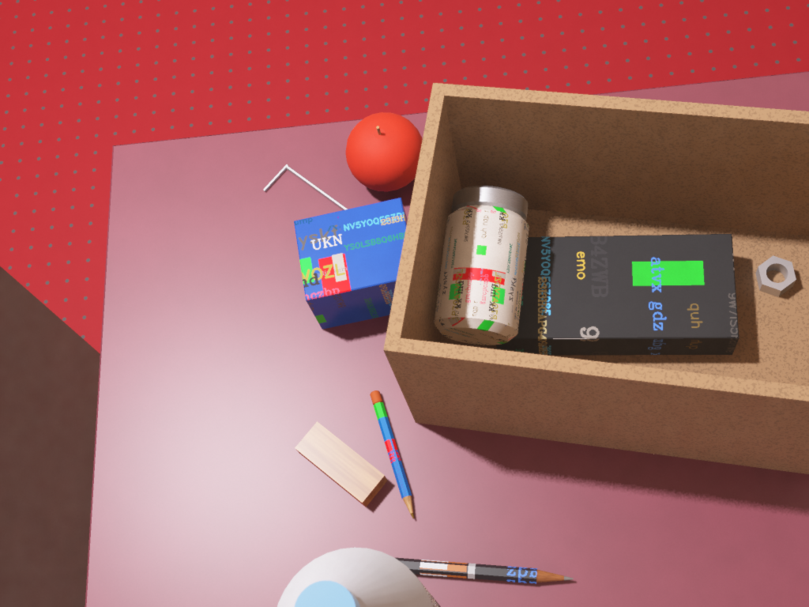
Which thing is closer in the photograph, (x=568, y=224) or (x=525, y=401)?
(x=525, y=401)

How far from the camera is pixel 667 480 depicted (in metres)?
0.851

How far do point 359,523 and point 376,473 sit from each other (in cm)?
4.1

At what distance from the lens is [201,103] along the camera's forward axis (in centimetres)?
175.6

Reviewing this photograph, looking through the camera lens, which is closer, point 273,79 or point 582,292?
point 582,292

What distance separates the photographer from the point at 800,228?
894mm

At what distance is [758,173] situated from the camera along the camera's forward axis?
0.827 m

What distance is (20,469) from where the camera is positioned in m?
1.282

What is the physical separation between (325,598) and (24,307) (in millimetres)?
893

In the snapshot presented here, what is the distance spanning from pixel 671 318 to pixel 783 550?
183 millimetres

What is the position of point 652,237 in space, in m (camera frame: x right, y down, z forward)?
(0.190, -0.051, 0.879)

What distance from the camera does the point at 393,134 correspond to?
0.923 m

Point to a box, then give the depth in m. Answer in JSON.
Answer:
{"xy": [628, 295], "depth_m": 0.864}

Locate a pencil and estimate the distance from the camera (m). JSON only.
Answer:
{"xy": [392, 450], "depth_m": 0.879}

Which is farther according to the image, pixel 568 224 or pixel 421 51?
pixel 421 51

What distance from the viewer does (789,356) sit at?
87.1 cm

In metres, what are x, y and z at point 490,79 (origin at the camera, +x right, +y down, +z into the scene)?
(0.127, -0.332, 1.704)

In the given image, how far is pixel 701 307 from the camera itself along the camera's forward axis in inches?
33.61

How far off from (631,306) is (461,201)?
0.150 metres
